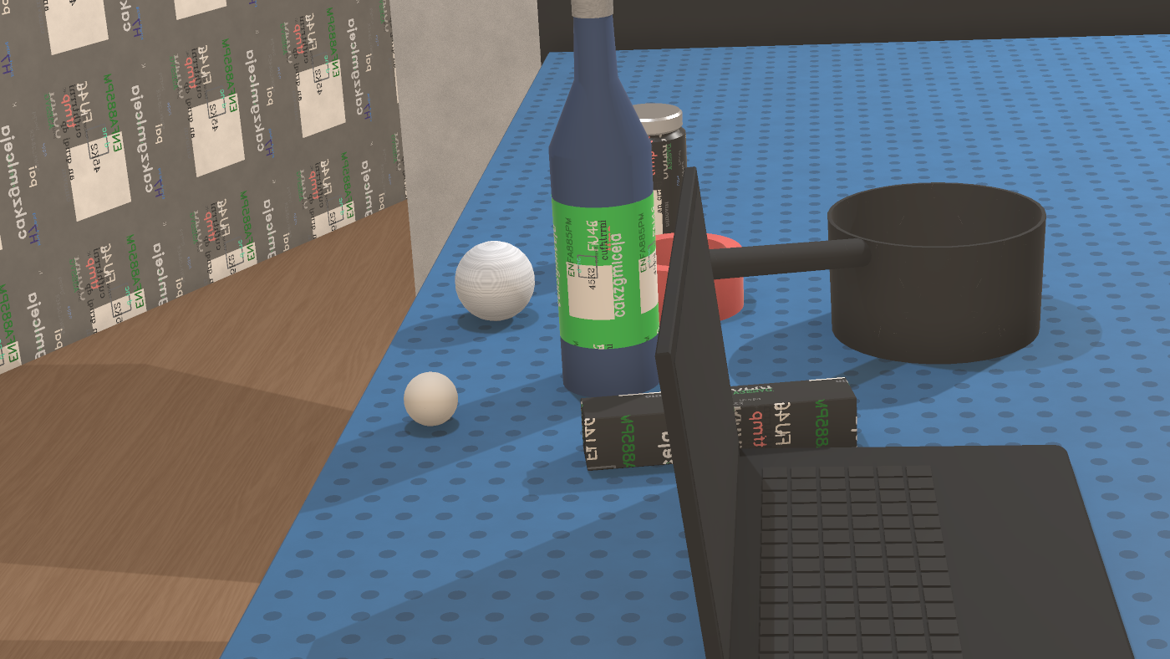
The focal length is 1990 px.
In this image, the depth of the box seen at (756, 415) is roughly 137 centimeters.
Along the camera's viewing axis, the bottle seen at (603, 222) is 145 centimeters out.
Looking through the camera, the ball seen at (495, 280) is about 163 centimeters away.
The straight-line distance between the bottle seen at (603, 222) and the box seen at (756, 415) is 19 centimeters.
